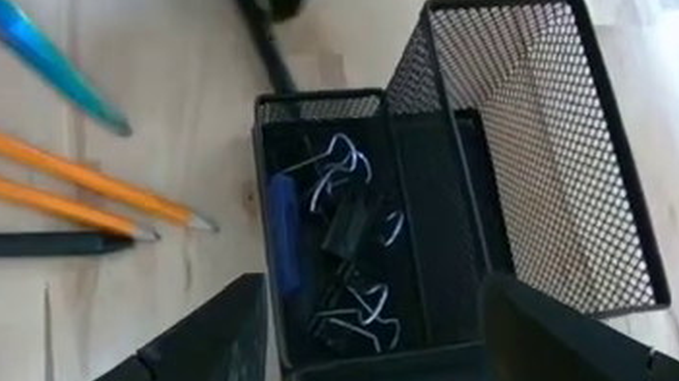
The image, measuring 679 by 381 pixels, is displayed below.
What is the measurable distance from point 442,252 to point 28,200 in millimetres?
172

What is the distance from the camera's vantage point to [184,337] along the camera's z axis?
0.079 metres

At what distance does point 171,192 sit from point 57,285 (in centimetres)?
5.8

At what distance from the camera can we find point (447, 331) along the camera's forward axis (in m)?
0.260

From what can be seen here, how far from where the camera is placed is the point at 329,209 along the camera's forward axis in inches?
10.71

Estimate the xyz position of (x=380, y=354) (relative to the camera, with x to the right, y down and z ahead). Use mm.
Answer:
(16, 67, 256)

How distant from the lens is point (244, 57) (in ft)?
0.947

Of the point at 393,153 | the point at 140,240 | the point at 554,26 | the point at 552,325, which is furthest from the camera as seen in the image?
the point at 393,153

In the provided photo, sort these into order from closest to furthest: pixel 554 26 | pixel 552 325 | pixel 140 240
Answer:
pixel 552 325 < pixel 554 26 < pixel 140 240

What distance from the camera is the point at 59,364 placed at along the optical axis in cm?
23.8

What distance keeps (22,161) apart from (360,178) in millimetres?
141

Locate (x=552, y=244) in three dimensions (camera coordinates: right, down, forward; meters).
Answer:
(0.096, 0.025, 0.286)

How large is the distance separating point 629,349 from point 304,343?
7.41 inches

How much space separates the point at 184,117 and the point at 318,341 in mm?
112

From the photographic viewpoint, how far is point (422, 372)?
0.259m

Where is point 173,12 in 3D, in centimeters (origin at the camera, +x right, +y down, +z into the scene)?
(-7.6, -8.2, 28.9)

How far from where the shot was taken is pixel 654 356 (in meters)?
0.076

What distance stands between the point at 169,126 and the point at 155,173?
0.071ft

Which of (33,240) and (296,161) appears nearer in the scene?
(33,240)

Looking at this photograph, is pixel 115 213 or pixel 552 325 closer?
pixel 552 325

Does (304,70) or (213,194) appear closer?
(213,194)

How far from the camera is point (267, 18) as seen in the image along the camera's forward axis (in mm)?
295

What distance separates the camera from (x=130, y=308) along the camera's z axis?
0.248 m
